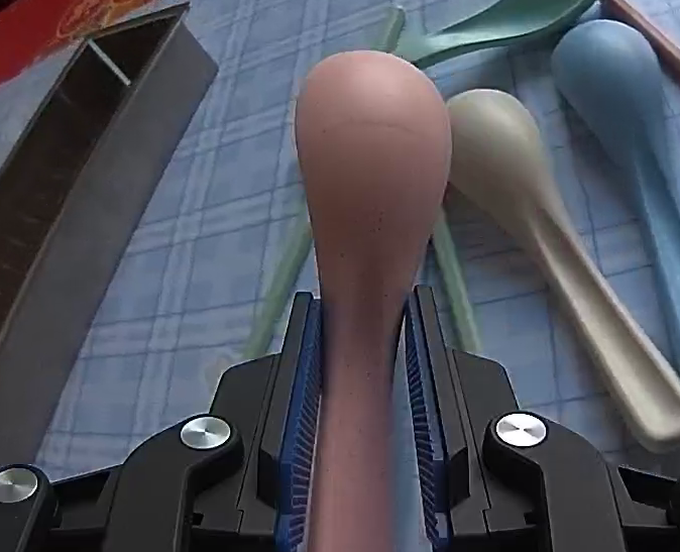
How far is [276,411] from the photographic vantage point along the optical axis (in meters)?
0.089

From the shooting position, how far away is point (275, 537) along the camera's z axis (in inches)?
2.77

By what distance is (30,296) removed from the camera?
0.755 feet

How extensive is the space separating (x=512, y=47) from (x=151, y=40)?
0.198m

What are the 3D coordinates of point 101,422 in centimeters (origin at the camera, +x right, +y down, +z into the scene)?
(-9.4, 6.1, 23.2)

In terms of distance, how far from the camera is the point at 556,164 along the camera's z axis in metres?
0.190

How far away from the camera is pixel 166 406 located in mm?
220

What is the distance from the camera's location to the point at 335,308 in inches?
4.91

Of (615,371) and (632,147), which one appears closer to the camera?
(615,371)

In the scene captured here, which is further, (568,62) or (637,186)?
(568,62)

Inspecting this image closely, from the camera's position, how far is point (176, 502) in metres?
0.071

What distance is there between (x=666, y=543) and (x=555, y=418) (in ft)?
0.293

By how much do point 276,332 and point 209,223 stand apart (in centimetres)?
6.9

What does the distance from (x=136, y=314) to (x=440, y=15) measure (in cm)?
18.3

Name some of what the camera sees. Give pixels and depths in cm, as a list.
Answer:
- pink spoon [371, 142]: 12.4 cm

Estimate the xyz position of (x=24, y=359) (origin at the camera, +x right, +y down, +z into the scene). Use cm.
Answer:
(-12.8, 3.8, 23.1)

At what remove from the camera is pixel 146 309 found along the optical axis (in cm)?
25.0

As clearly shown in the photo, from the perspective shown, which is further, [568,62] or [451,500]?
[568,62]
